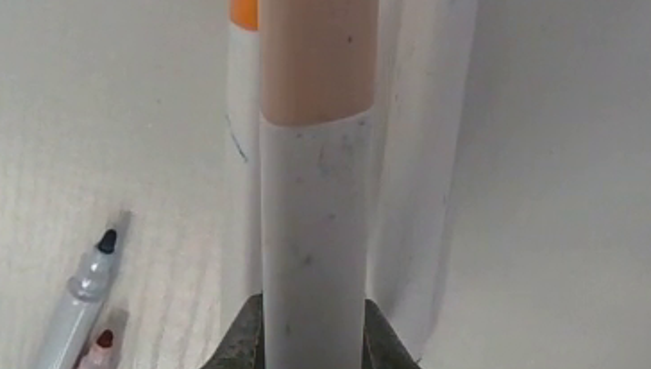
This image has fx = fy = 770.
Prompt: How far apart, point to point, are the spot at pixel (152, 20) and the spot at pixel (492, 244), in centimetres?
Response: 7.9 centimetres

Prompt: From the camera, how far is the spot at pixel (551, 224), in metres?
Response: 0.151 metres

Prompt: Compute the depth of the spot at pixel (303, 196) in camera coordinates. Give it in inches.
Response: 3.7 inches

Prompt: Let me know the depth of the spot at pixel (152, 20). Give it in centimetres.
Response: 14.8 centimetres

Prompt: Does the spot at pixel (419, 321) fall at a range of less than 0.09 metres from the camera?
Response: no

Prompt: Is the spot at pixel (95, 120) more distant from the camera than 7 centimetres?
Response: yes

